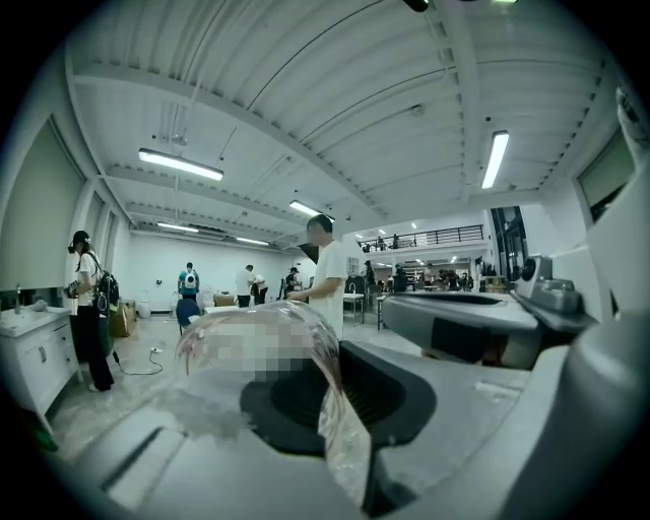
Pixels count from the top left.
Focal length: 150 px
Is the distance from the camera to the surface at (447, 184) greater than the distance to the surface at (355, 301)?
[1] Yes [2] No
2
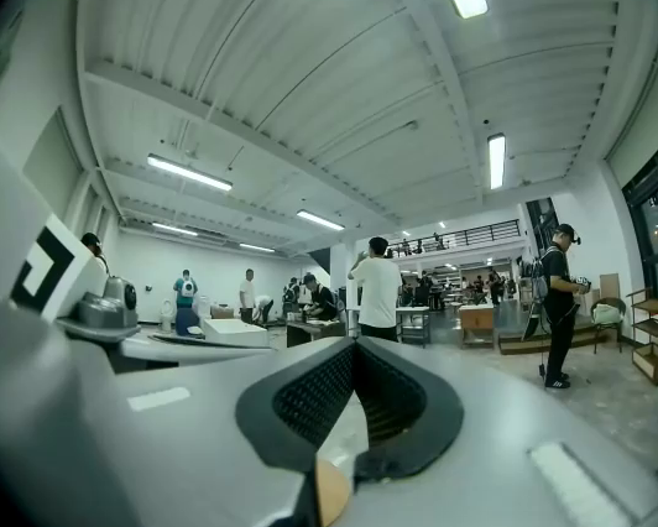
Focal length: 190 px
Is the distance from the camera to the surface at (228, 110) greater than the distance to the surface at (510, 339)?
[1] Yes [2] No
2
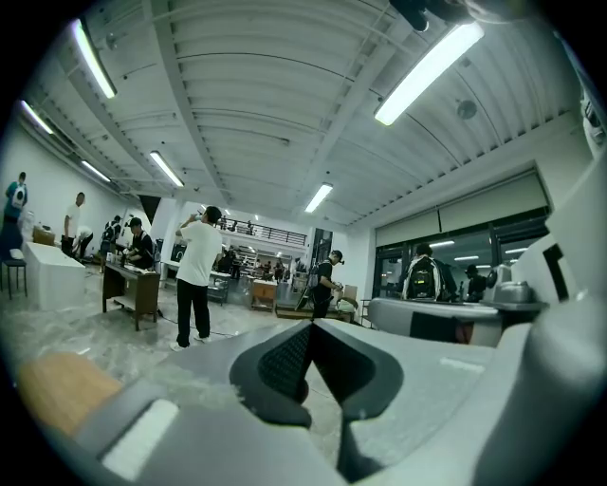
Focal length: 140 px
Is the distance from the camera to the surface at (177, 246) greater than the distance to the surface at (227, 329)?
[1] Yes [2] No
1
